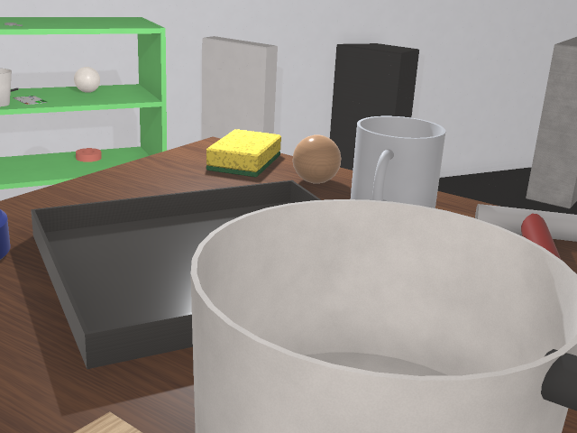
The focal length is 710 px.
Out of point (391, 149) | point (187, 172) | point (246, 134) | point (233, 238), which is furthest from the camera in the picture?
point (246, 134)

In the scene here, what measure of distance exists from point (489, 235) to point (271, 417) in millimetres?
196

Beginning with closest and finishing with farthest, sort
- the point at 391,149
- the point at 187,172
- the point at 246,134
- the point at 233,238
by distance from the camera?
the point at 233,238
the point at 391,149
the point at 187,172
the point at 246,134

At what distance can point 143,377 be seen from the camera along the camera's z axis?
461 millimetres

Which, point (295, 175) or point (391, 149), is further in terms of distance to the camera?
point (295, 175)

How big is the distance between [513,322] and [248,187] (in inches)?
14.73

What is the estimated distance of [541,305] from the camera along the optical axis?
0.400 metres

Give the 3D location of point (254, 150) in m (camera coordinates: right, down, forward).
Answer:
(-0.041, -0.080, 0.856)

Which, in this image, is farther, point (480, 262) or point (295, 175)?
point (295, 175)

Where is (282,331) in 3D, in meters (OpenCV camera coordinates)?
(-0.004, 0.076, 0.473)

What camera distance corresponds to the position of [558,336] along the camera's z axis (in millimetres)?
380

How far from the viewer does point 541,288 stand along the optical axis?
0.399 metres

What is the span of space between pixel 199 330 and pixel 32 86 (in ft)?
8.676

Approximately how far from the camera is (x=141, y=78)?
78.02 inches

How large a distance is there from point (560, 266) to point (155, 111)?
5.318ft

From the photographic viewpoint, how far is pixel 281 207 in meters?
0.440

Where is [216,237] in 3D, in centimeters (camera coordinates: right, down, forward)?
(-4.0, 1.2, 39.8)

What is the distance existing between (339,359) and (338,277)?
58 millimetres

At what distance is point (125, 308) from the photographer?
53.8 centimetres

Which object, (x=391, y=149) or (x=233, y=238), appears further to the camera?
(x=391, y=149)

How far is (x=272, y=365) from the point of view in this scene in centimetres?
29.3

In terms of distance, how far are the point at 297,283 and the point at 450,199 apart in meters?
0.394

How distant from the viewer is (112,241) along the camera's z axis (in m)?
0.650
